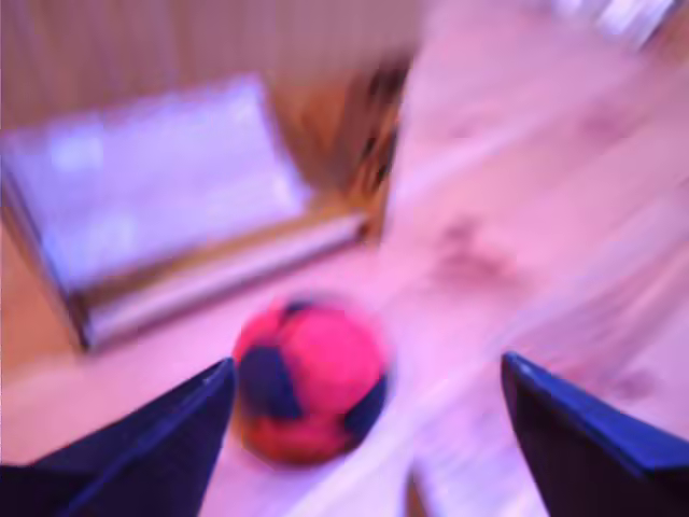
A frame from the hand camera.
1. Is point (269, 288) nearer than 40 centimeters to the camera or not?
yes
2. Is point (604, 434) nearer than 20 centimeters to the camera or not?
yes
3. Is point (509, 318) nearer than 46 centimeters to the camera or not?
yes
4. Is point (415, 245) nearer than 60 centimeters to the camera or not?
yes
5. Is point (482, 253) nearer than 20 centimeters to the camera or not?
no
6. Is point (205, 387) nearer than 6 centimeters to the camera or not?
no
